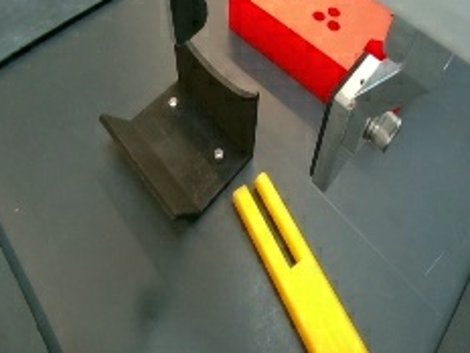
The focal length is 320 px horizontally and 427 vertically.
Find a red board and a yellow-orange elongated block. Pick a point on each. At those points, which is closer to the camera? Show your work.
Red board: at (298, 13), depth ≈ 37.8 cm
Yellow-orange elongated block: at (331, 337), depth ≈ 25.1 cm
Comparison: 25.1 < 37.8
Closer: yellow-orange elongated block
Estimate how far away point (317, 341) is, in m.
0.25
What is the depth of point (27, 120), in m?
0.36
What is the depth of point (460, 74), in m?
0.41
